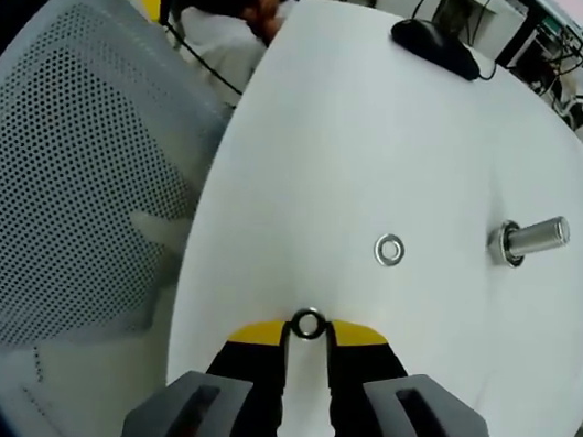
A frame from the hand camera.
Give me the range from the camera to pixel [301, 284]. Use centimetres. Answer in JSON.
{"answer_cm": 12.7}
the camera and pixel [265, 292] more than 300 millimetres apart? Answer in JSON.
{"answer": false}
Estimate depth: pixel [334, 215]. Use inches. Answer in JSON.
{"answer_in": 5.4}
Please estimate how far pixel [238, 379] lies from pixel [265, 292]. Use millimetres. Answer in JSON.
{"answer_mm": 67}
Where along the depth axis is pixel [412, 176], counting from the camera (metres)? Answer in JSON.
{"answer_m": 0.141}
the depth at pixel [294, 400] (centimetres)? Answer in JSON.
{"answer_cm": 10.9}
